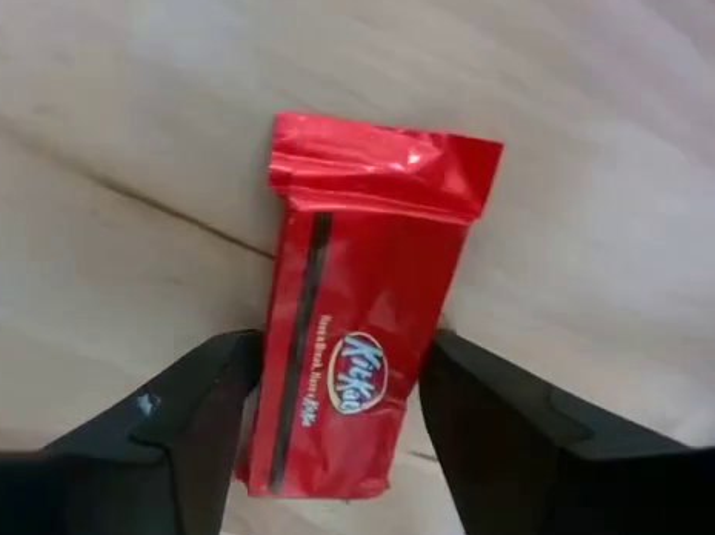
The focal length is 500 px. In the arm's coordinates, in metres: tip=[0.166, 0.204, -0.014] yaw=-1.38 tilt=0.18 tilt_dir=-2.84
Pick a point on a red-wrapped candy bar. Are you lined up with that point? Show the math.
Red-wrapped candy bar: at (366, 352)
Where the gripper would land: (342, 349)
Gap right in the image ≈ 0.003 m
Gap up in the image ≈ 0.010 m
Image right, in the arm's axes = (cos(yaw), sin(yaw)) = (cos(-1.38), sin(-1.38)) = (0.190, -0.982)
Image up, in the arm's axes = (-sin(yaw), cos(yaw)) = (0.982, 0.190)
Move = gap right × image right + gap up × image up = 0.003 × (0.190, -0.982) + 0.010 × (0.982, 0.190) = (0.010, -0.001) m
Goal = tip + move = (0.166, 0.204) + (0.010, -0.001) = (0.176, 0.203) m
Length of the move = √(0.010² + (-0.001)²) = 0.010 m
Lined up (within 0.02 m)? 0.010 < 0.02, so yes
